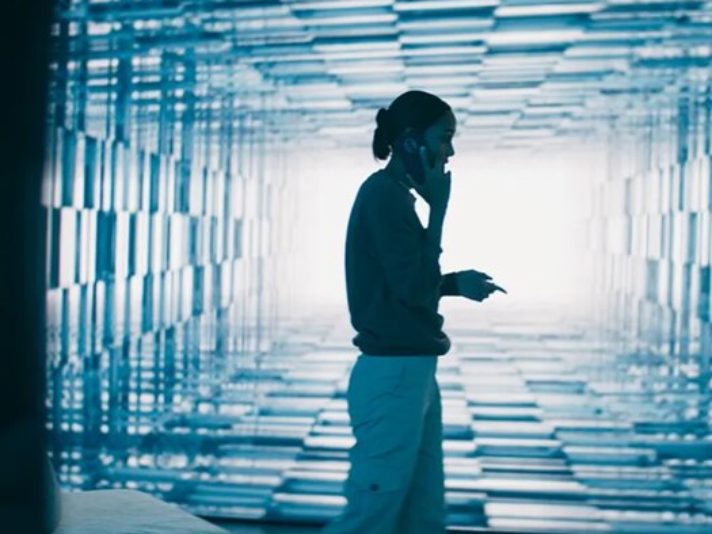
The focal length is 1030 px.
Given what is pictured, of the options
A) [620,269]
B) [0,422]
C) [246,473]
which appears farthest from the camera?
[620,269]

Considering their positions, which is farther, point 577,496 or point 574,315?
point 574,315

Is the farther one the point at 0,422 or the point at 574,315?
the point at 574,315

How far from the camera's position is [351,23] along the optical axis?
3811 millimetres

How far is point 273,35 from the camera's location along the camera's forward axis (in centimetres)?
389

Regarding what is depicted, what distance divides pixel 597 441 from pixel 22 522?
6.73 feet

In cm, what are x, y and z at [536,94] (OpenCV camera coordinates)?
(77, -74, 438)

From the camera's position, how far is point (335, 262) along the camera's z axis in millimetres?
4708

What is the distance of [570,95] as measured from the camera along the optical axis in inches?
199

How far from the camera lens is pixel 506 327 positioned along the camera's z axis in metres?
6.58

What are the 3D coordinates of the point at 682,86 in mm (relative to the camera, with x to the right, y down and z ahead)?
(1300, -720, 4083)

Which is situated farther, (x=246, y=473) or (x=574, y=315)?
(x=574, y=315)

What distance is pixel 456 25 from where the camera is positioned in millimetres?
3737

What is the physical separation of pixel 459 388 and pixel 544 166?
1.08 metres

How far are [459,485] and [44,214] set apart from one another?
66.1 inches

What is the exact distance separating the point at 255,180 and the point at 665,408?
2.11 meters

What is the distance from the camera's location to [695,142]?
433 centimetres

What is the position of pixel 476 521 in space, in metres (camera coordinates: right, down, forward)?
(0.41, 0.87, 3.53)

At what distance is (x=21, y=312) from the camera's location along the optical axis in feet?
10.6

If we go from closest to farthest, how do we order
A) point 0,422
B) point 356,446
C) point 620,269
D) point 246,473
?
point 356,446 → point 0,422 → point 246,473 → point 620,269

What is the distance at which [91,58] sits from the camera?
4.03 m

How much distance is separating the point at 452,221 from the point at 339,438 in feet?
3.28

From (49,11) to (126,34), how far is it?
64 cm
